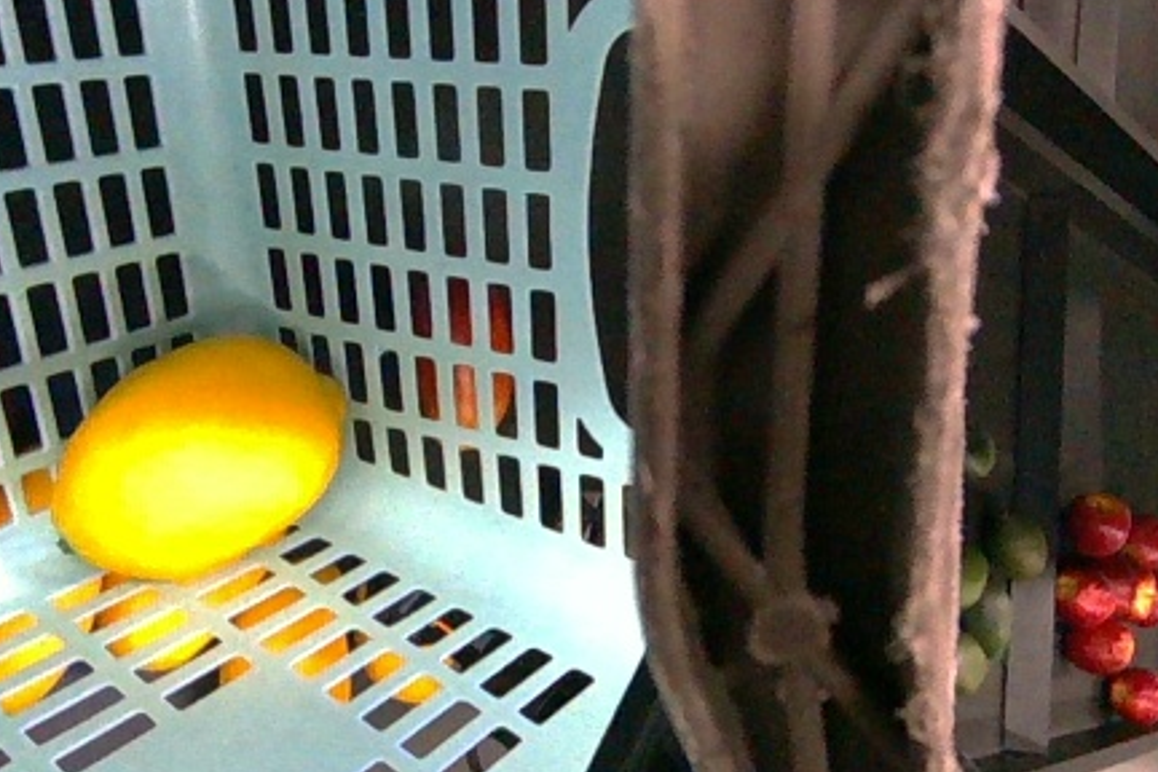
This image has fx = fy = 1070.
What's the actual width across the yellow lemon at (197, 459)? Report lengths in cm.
8.1 centimetres

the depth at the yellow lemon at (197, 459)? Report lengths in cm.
29.1 centimetres

